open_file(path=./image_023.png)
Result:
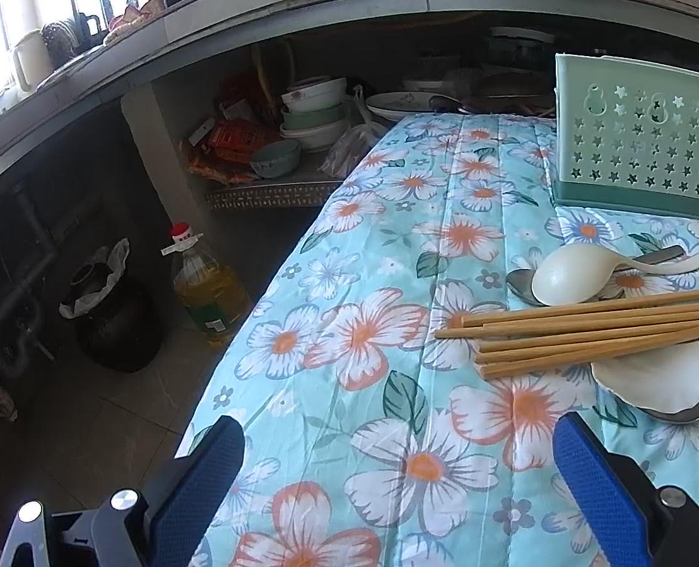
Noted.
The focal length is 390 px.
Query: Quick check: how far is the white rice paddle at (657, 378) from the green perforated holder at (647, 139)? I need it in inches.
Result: 8.5 inches.
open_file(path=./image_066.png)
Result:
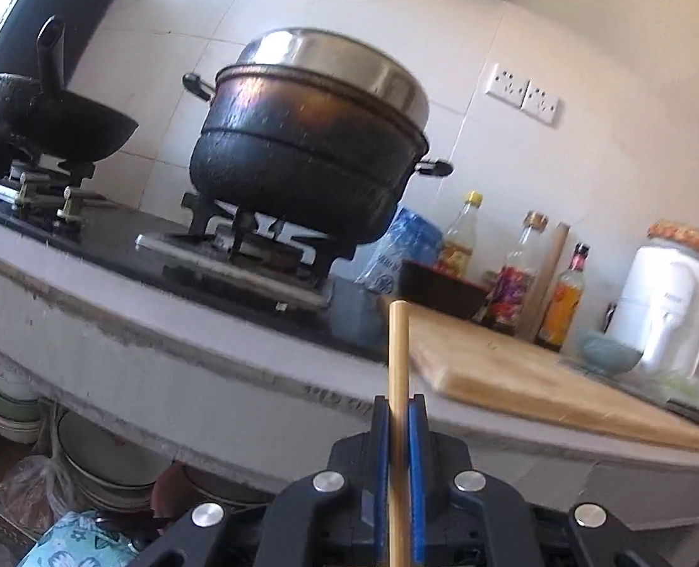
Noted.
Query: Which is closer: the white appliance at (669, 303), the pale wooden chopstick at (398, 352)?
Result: The pale wooden chopstick.
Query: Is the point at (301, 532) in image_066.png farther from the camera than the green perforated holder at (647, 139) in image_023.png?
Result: No.
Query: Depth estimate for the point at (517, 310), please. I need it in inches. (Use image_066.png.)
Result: 24.2 inches.
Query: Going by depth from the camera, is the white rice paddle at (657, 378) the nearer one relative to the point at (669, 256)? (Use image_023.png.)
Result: Yes.
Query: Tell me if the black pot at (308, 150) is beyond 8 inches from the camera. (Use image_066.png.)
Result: Yes.
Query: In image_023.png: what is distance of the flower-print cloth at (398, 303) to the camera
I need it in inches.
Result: 9.6 inches.
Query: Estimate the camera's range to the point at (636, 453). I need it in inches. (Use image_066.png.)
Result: 8.8 inches.
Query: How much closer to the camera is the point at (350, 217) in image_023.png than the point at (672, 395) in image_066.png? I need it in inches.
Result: 5.0 inches.
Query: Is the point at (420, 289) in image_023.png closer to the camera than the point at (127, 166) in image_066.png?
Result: Yes.
